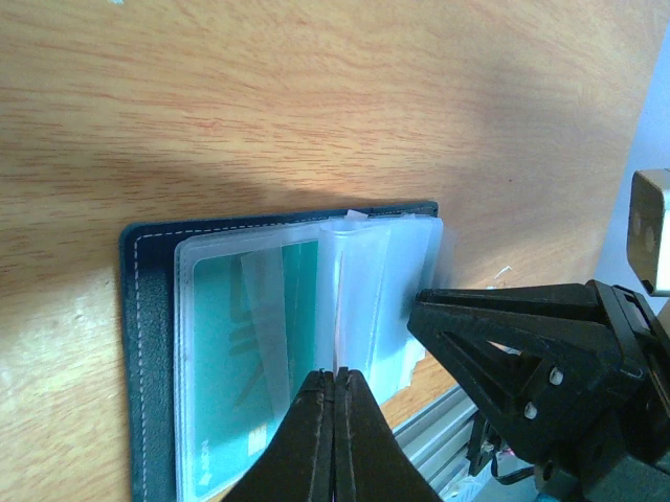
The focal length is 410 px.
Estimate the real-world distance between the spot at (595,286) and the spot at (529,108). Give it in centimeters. 14.1
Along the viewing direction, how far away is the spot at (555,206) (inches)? 14.7
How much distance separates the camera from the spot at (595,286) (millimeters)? 192
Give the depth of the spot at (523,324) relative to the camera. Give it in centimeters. 16.6
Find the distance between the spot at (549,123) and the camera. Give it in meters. 0.308
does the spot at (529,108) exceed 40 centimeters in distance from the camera No
